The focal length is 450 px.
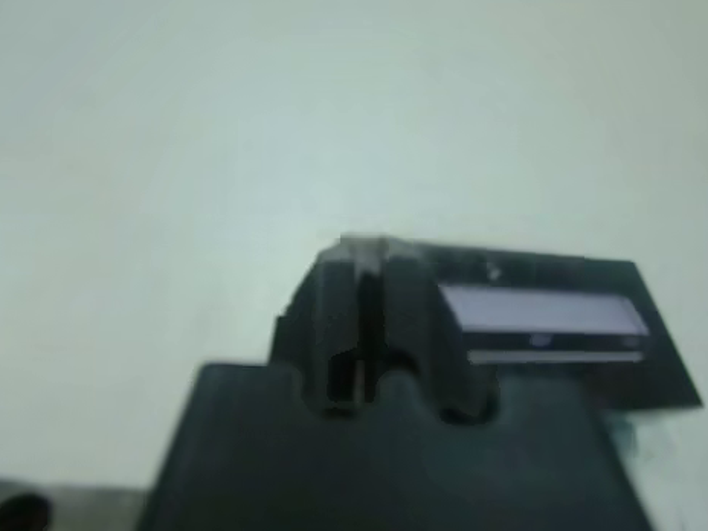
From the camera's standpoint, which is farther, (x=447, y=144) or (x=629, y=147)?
(x=629, y=147)

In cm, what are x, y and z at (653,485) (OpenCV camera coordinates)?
(10.1, 7.4, 14.4)

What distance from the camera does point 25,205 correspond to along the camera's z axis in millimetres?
128

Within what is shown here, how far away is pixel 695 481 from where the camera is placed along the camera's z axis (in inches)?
5.94

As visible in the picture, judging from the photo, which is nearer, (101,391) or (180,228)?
(101,391)

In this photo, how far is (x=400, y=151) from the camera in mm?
189

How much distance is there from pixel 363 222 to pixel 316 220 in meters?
0.017

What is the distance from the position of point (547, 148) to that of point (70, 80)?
21.1cm

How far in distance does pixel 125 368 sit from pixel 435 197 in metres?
0.125

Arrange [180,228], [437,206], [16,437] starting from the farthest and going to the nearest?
[437,206] > [180,228] > [16,437]

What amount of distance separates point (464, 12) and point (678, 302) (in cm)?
20.6

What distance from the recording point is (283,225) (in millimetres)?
151

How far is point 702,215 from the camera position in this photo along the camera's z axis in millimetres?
254

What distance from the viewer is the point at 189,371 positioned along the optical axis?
4.66 inches

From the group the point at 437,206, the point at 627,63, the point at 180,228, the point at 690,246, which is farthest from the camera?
the point at 627,63

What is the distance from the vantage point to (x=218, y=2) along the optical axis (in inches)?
8.08

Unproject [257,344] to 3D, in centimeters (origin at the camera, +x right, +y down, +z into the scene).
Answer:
(-2.8, 2.2, 12.8)

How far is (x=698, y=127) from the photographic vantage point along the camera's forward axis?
316 mm

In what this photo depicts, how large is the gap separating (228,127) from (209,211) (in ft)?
0.126

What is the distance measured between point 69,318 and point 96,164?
0.052 m

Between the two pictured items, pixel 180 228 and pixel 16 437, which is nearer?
pixel 16 437

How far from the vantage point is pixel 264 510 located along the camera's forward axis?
0.042 m

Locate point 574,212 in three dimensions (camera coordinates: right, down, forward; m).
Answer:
(0.105, -0.025, 0.214)
